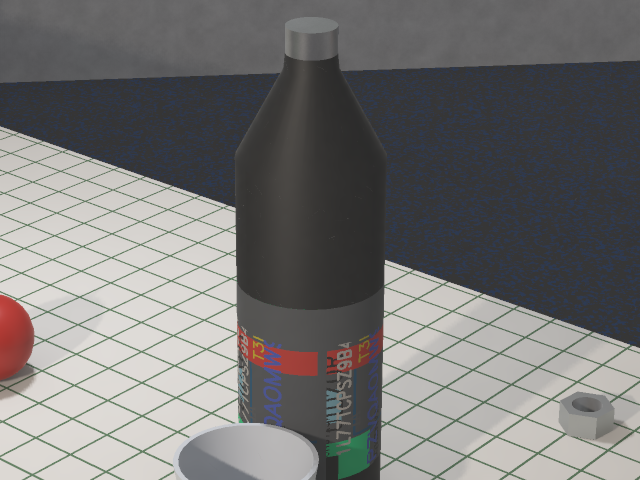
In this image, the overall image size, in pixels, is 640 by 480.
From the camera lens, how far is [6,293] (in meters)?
1.439

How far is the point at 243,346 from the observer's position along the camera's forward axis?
110.6cm

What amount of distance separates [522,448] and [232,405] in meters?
0.201

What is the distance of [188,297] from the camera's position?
56.47 inches

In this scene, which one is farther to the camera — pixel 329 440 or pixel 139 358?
pixel 139 358

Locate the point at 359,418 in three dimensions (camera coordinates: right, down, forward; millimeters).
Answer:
(23, 106, 1110)

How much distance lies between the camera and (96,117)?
442.4 cm

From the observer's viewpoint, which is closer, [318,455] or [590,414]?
[318,455]

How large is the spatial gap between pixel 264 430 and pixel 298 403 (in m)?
0.027

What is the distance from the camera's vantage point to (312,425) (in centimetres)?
109.9

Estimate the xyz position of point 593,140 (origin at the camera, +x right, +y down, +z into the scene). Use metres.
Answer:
(0.631, -0.230, 4.305)

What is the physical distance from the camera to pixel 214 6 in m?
4.629

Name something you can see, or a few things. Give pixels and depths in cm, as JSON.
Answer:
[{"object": "bottle", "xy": [312, 259], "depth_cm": 105.5}]

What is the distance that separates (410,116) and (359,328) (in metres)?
3.381

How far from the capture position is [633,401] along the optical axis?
1289 mm

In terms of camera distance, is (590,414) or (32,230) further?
(32,230)

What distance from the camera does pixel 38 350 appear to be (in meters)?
1.353

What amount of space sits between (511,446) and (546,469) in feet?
0.115
